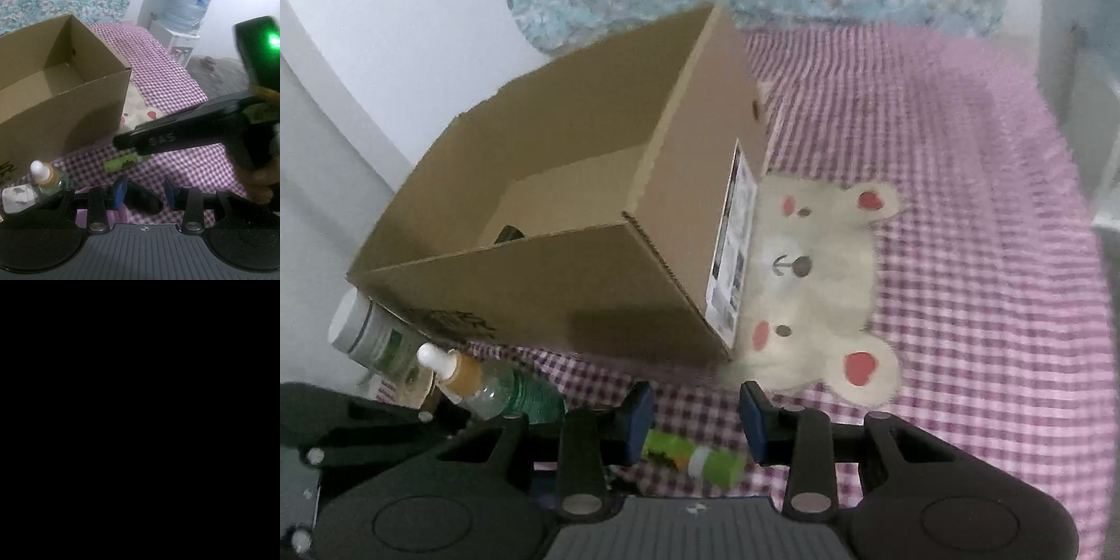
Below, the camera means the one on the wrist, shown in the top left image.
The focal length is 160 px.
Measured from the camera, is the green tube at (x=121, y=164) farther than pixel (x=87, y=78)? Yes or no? no
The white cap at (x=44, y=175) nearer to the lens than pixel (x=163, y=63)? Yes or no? yes
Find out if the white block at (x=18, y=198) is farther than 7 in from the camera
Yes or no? no
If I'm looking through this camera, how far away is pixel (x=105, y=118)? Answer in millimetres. Its depth is about 174 mm.
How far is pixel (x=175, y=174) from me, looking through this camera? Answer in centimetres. 19.0 cm.
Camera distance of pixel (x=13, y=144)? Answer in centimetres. Roughly 11.6 cm.
